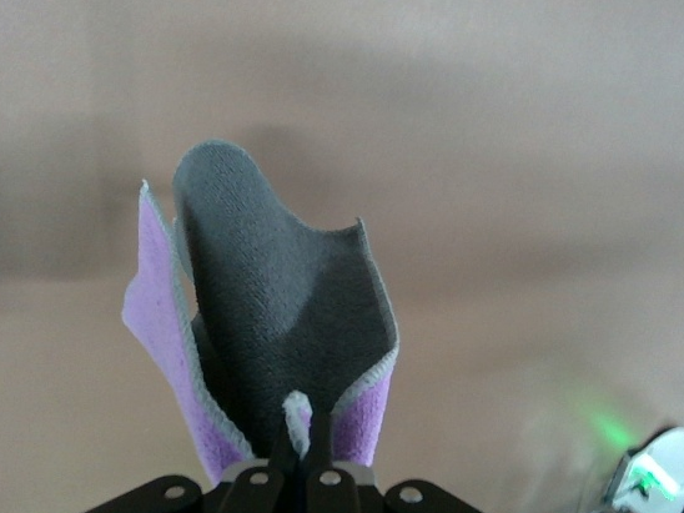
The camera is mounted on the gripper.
**Question:** Assess if the point at <149, 356> is at a larger distance from the camera than the point at <398, 406>.
**Answer:** No.

**Question:** Can you measure the point at <99, 316> to the towel at <277, 323>? No need to be exact. Tell me briefly.
**Answer:** Roughly 29 cm in a straight line.

**Question:** What's the range from the camera to the point at <434, 290>? No need to be exact. Tell me briefly.
**Answer:** Close to 56 cm.

**Question:** Camera-to-towel at <277, 323> range? No need to be exact. Tell me briefly.
**Answer:** I'd say 21 cm.

**Question:** distance from camera to the point at <15, 439>? No need to be exact. Tell me briefly.
**Answer:** About 45 cm from the camera.

**Question:** In this image, which is closer: the point at <99, 316> or the point at <215, 145>? Tell me briefly.
**Answer:** The point at <215, 145> is closer to the camera.

**Question:** Let me know the depth of the point at <48, 397>. No need to be exact. Tell me briefly.
**Answer:** It's roughly 44 cm from the lens.

**Question:** Find the real distance, not the image one, between the point at <149, 356> and the point at <434, 290>. No need to be exact. Tell me briefly.
**Answer:** I'd say 32 cm.

